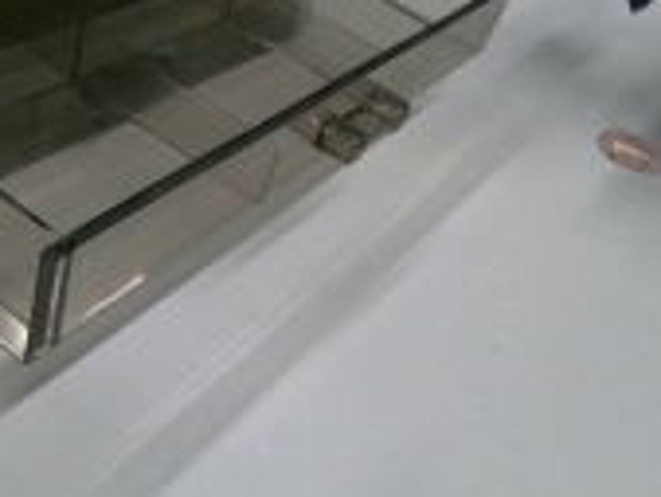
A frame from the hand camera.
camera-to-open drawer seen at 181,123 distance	30 centimetres.
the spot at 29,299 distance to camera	15 centimetres.
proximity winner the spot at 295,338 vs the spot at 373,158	The spot at 295,338.
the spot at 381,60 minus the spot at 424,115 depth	-11 centimetres.
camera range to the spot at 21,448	18 centimetres.
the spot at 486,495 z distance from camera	21 centimetres.
